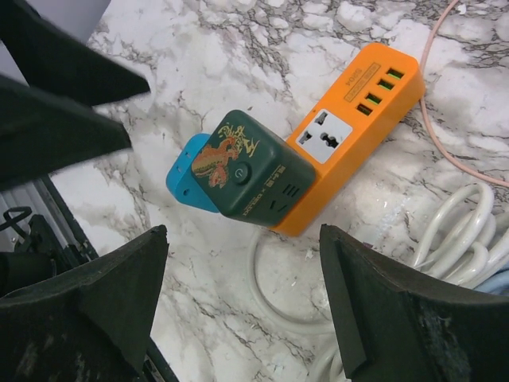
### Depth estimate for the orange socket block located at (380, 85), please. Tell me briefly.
22.1 centimeters.

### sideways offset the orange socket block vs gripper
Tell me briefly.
About 9.5 centimeters right.

